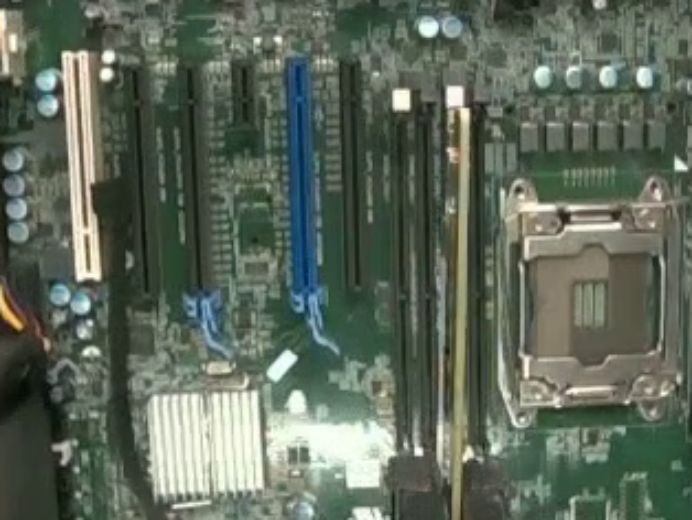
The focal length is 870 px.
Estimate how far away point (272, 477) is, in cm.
36.1
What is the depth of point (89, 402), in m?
0.35
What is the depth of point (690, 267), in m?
0.37
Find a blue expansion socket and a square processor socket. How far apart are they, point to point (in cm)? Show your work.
Blue expansion socket: pixel (305, 296), depth ≈ 34.5 cm
Square processor socket: pixel (589, 269), depth ≈ 35.9 cm
Difference in the image plane ≈ 11.7 cm
Depth difference = 35.9 − 34.5 = 1.4 cm
Straight-line distance = √(difference in the image plane² + depth difference²) = √(11.7² + 1.4²) = 11.8 cm
